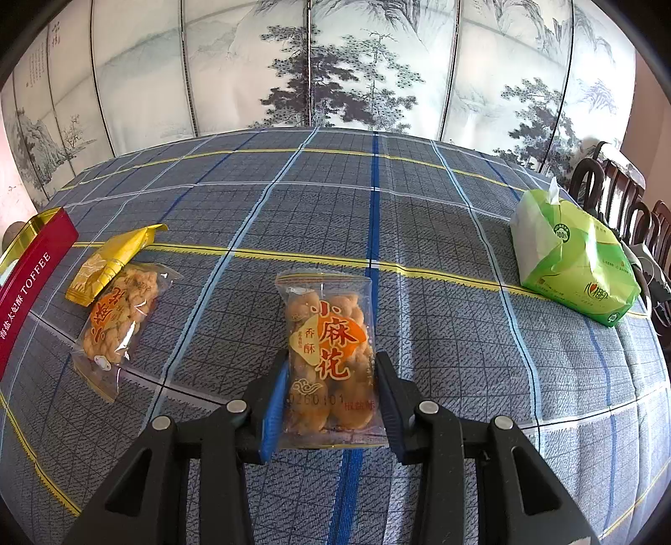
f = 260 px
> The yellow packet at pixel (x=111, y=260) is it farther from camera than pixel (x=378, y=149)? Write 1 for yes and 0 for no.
0
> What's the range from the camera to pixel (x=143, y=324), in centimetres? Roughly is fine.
14 cm
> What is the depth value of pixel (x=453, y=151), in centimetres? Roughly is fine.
36 cm
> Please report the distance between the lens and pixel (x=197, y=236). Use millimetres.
193 mm
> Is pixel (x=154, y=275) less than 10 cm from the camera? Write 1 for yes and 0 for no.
0
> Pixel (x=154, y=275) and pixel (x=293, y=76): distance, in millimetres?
842 mm
